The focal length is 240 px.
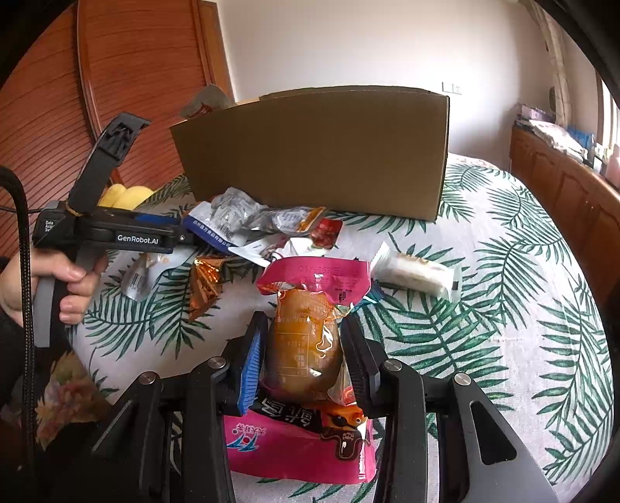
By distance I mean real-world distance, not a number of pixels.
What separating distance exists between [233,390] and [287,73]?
225.5 cm

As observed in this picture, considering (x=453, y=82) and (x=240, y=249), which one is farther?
(x=453, y=82)

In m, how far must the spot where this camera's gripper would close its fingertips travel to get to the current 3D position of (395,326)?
0.057

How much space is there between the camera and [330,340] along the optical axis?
0.100m

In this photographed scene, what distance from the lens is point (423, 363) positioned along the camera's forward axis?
0.115 meters

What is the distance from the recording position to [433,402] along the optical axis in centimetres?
6.2

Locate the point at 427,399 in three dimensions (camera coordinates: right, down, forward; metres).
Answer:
(0.042, 0.049, 0.063)

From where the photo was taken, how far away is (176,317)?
165 millimetres

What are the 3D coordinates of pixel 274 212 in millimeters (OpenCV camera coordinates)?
(-27, -42, 224)

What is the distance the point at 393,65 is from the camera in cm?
131.9

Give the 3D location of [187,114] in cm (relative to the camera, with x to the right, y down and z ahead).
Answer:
(-13.2, -16.2, 21.4)

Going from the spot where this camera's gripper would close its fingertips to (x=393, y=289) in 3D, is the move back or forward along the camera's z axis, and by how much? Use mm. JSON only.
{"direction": "forward", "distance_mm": 30}

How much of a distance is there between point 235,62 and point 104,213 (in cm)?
237.6

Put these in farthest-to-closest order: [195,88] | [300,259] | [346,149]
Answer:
1. [195,88]
2. [346,149]
3. [300,259]

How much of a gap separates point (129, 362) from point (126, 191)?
0.714 metres

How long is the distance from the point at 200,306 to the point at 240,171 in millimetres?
158

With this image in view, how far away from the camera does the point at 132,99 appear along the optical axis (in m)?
0.610

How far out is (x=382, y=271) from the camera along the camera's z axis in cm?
16.0

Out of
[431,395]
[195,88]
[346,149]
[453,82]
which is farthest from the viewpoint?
[453,82]

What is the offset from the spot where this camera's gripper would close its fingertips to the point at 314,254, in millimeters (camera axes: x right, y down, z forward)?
(7, -38, 57)

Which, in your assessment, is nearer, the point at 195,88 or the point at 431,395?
the point at 431,395

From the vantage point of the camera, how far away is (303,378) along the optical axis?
9.0cm

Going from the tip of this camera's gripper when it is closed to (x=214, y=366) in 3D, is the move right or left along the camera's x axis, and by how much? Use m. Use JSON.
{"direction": "left", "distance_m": 0.033}

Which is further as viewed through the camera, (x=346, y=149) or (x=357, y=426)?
(x=346, y=149)

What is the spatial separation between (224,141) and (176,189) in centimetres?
23.1

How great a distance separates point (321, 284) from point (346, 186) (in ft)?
0.435

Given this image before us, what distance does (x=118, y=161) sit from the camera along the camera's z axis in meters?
0.128
